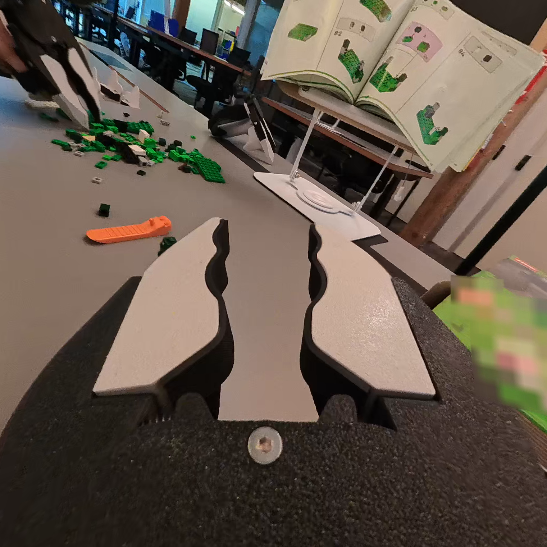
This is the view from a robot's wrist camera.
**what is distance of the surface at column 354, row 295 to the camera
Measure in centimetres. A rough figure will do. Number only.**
9

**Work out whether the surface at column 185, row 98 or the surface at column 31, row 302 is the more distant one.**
surface at column 185, row 98

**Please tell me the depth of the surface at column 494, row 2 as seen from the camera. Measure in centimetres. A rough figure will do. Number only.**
36

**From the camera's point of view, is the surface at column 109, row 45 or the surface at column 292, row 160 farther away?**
surface at column 109, row 45

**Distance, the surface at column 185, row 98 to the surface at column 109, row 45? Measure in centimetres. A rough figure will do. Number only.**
130

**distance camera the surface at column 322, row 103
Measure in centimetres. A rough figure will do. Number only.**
43

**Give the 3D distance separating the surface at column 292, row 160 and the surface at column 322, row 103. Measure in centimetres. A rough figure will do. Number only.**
232

